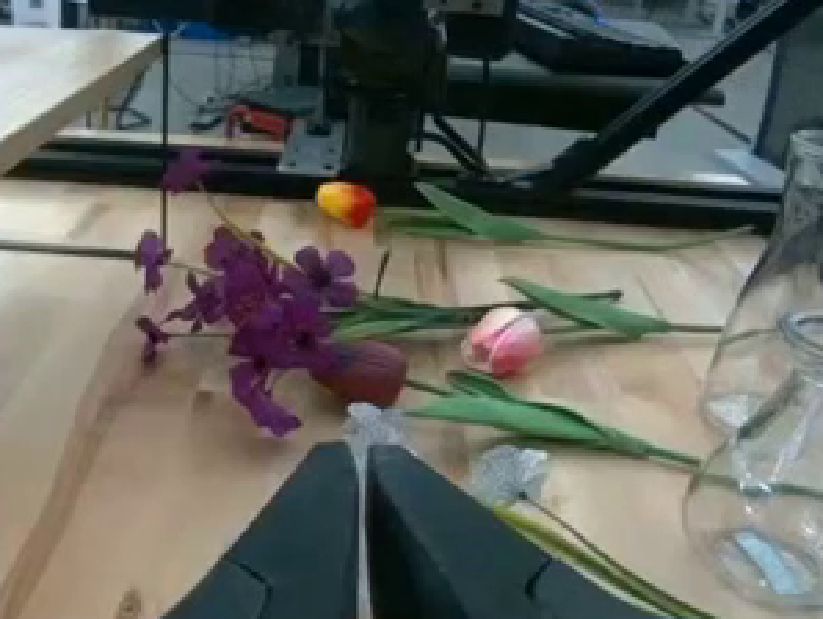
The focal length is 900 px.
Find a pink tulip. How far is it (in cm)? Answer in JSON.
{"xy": [504, 344], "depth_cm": 47.1}
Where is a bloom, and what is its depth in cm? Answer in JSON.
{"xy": [324, 274], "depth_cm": 44.8}
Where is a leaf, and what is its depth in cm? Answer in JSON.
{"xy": [589, 313], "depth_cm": 53.3}
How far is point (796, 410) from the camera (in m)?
0.325
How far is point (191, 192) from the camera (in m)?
0.735
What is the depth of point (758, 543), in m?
0.332
